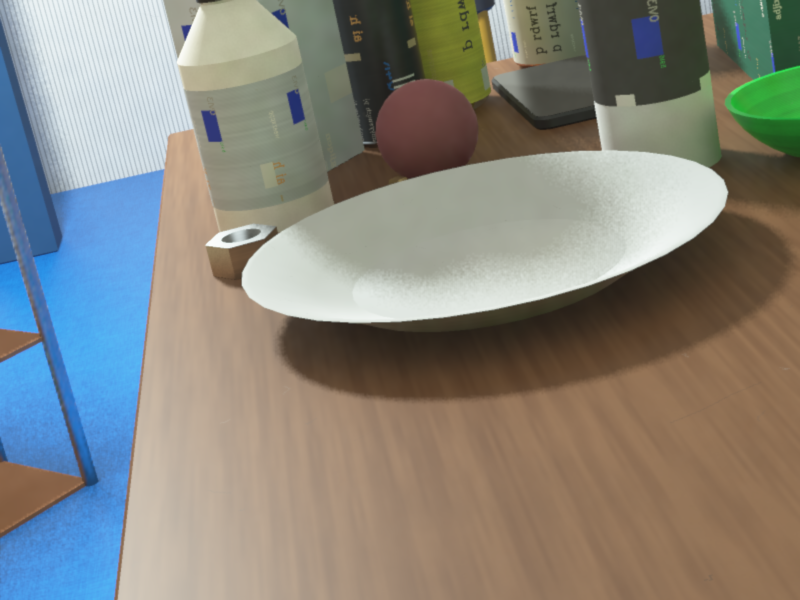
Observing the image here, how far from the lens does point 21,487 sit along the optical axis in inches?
86.81

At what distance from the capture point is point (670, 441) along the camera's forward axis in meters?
0.54

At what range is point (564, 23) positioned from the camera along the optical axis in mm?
1095

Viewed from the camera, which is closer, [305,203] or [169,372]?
[169,372]

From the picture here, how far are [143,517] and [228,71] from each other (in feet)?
1.10

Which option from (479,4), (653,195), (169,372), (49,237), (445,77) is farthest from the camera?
(49,237)

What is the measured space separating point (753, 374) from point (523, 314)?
4.59 inches

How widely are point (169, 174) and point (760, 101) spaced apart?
1.296ft

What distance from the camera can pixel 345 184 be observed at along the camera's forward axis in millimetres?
931

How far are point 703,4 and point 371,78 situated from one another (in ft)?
10.03

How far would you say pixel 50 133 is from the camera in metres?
3.82

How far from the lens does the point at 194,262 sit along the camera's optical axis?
0.84m

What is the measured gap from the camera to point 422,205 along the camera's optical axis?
0.81 m

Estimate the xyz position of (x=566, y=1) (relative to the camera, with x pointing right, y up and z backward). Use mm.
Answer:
(113, 202, -1091)

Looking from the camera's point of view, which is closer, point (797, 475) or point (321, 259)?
point (797, 475)

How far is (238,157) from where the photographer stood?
852mm

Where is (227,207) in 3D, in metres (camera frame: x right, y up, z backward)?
(-0.093, 0.050, -0.868)
